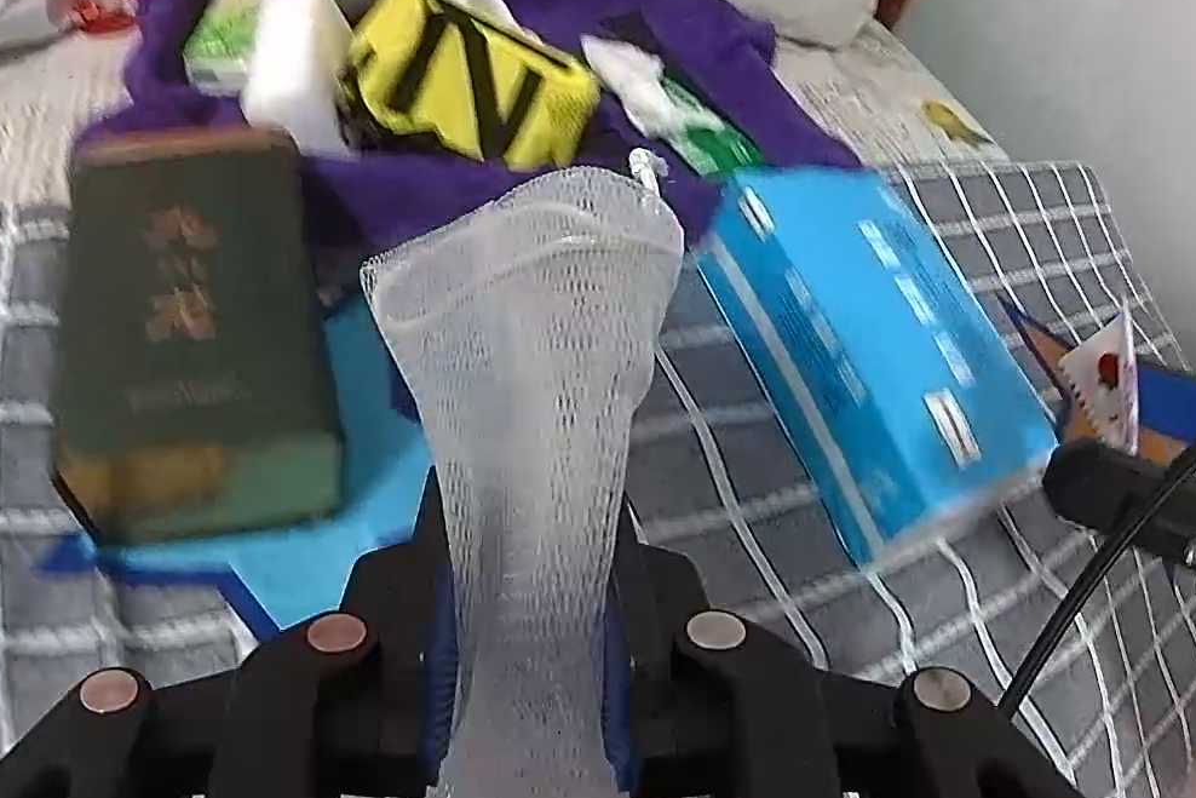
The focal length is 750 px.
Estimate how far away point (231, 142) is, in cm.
22.9
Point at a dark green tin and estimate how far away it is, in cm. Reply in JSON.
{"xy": [194, 344], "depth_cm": 17.9}
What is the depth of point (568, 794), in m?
0.101
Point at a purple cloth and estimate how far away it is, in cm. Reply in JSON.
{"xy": [726, 65], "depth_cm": 42.0}
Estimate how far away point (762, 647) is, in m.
0.076
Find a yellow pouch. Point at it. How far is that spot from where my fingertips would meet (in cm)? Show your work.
Where the fingertips would meet: at (518, 495), depth ~ 13.1 cm
Yellow pouch: at (472, 90), depth ~ 31.0 cm
Forward = object depth - fingertip depth = 31.0 - 13.1 = 17.9 cm
Right of the fingertips ~ -2.0 cm
Down from the fingertips ~ -12.5 cm
Straight-line distance = sqrt(forward**2 + right**2 + down**2) = sqrt(17.9**2 + (-2.0)**2 + (-12.5)**2) = 21.9 cm
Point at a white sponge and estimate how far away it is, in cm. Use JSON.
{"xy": [297, 59], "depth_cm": 27.4}
